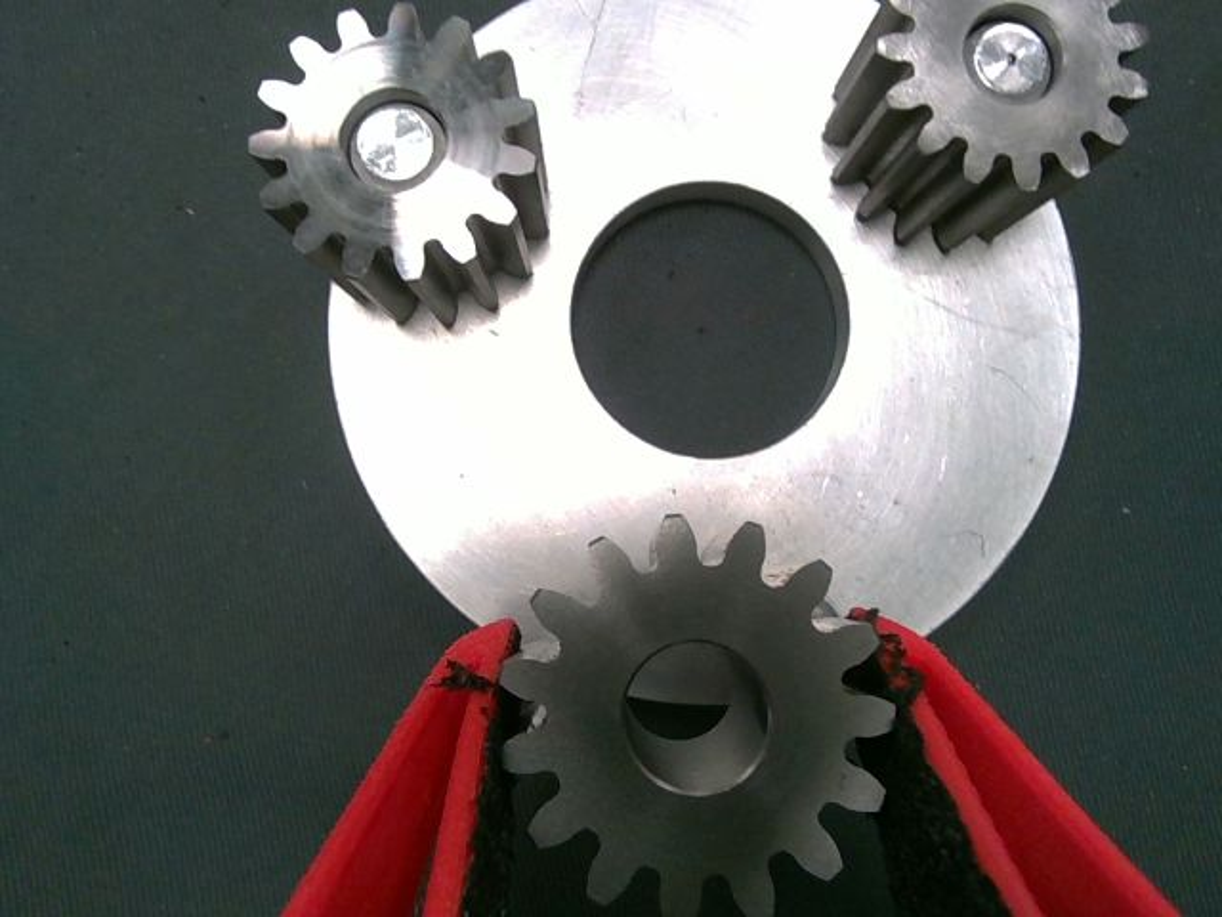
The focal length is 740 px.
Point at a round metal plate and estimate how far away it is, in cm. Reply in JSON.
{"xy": [493, 463], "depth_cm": 12.8}
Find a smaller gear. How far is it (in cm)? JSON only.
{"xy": [978, 106], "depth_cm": 10.6}
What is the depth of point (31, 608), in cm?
13.1
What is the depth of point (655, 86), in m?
0.132
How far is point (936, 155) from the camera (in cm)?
10.7
